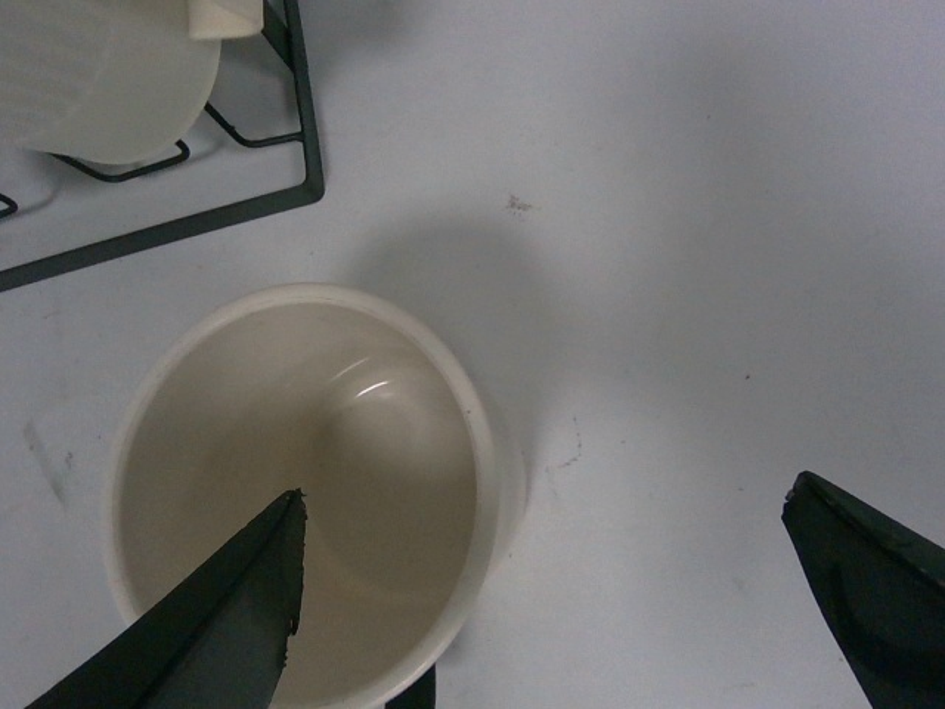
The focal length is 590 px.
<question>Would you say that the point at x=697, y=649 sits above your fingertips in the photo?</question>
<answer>No.</answer>
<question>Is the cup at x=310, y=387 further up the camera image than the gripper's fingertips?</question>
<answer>Yes.</answer>
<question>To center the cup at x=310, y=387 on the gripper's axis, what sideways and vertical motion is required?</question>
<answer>6.7 centimetres left / 4.5 centimetres down.</answer>
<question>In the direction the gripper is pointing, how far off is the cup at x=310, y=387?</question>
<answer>About 10.4 centimetres.</answer>
